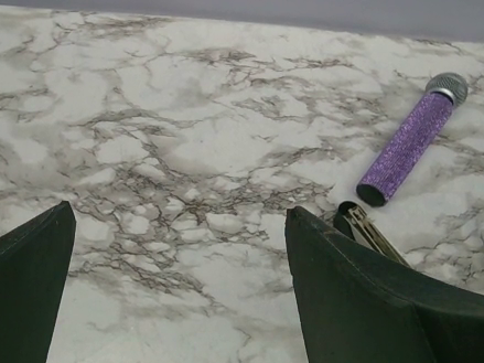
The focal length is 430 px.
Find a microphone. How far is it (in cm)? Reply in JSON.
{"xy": [448, 89], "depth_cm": 54.7}
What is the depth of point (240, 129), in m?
0.535
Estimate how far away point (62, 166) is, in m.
0.481
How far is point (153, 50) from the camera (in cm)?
60.3
